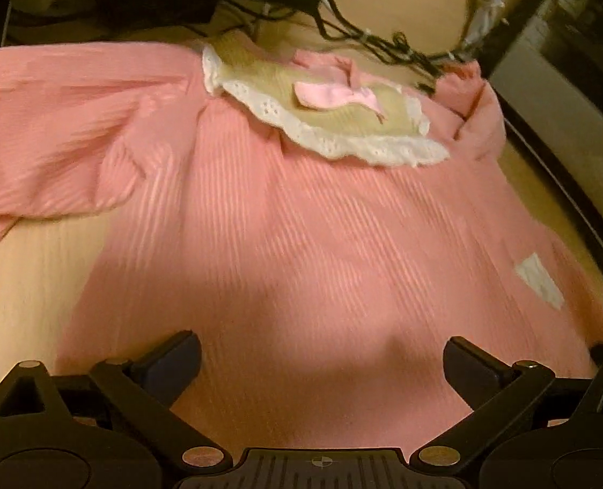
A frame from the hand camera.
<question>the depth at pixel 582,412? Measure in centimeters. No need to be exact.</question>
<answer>6 cm</answer>
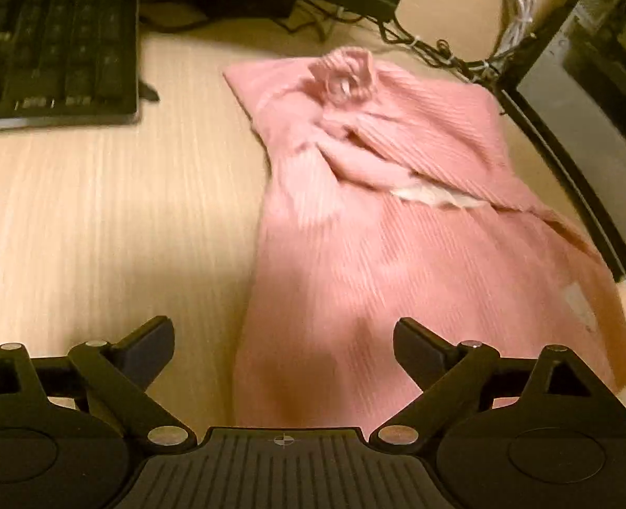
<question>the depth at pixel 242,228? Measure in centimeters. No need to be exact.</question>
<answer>20 cm</answer>
